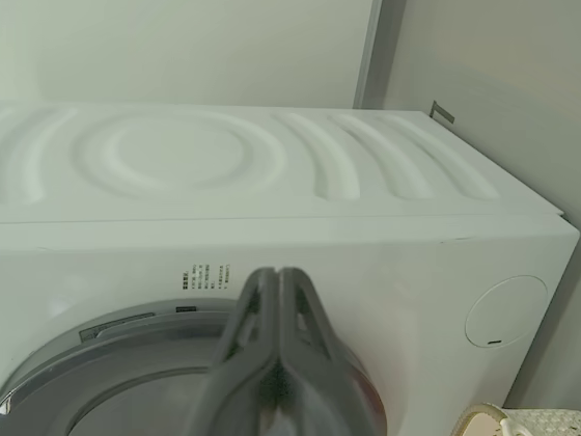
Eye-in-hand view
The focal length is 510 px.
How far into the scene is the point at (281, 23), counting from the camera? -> Maybe 0.955 m.
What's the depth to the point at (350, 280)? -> It's 0.494 m away.
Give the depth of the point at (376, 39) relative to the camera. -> 1.029 m or so.
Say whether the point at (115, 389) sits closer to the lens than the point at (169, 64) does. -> yes
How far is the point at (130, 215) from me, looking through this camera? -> 0.507 m.
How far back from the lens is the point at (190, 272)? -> Looks like 0.470 m.
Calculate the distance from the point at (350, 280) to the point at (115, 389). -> Estimated: 0.261 m.
